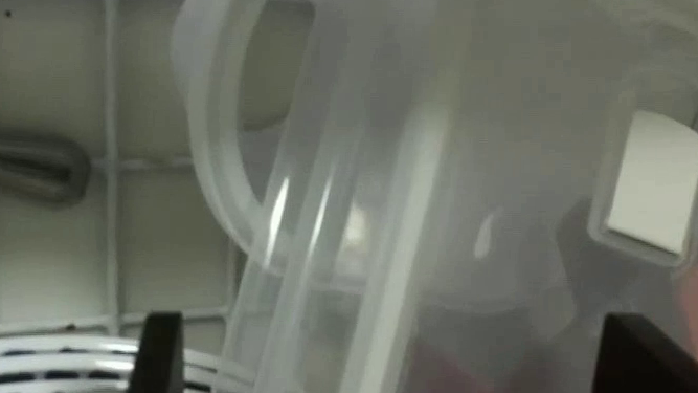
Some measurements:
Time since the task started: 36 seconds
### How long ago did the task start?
The task started 36 seconds ago.

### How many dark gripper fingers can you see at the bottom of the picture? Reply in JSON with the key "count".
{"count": 2}

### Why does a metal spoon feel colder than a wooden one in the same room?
Metal conducts heat away from your hand faster than wood does.

### is point [669, 369] more distant from the lens than the spot at [509, 147]
Return JSON.
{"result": false}

### farther from camera: point [543, 61] than point [646, 352]? Return JSON.
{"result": true}

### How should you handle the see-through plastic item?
Grip it gently but firmly, since smooth plastic can slip or flex if squeezed too hard.

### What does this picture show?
A blurry close-up of a translucent plastic container with a curved handle, in front of a pale surface crossed by light lines, with dark gripper fingers at the bottom edge.

